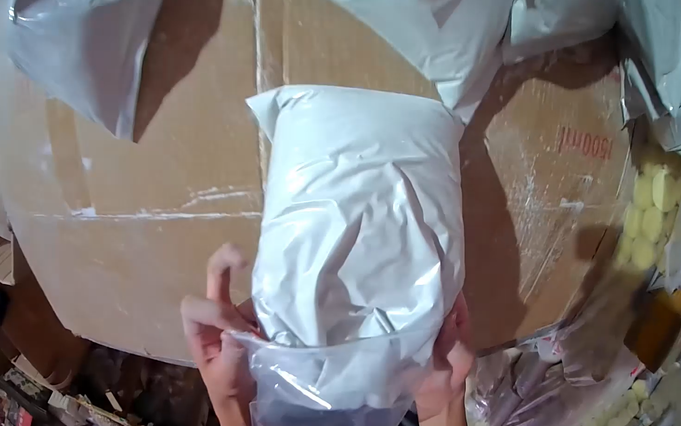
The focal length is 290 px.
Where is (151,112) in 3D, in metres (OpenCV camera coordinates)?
(-0.155, -0.082, 0.186)

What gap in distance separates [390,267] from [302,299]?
0.167ft

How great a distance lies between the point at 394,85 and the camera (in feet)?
0.659

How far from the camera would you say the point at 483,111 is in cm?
21.5

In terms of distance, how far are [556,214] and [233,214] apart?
1.160 feet

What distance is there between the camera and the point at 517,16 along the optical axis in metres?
0.140

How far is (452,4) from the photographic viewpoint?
129 millimetres

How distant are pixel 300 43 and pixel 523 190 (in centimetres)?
25.1

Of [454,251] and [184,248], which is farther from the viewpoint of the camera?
[184,248]

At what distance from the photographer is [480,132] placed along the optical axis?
223 millimetres

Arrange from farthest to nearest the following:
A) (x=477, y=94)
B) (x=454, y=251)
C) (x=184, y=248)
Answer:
1. (x=184, y=248)
2. (x=477, y=94)
3. (x=454, y=251)

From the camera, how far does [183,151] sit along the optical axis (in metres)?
0.205

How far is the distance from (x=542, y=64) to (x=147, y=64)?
13.71 inches

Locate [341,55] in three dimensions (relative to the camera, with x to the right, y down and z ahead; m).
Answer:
(0.002, -0.116, 0.189)

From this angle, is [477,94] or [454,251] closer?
[454,251]

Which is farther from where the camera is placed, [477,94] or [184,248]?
[184,248]

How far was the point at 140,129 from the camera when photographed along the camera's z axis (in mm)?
191

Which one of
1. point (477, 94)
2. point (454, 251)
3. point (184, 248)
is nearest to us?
point (454, 251)

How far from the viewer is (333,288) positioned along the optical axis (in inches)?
5.88

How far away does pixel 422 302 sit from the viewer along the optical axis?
15.5 centimetres

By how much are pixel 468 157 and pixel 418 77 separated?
84mm

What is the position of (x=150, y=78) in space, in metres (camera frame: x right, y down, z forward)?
(-0.151, -0.107, 0.172)

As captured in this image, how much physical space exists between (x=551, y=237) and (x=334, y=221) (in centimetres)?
30.8
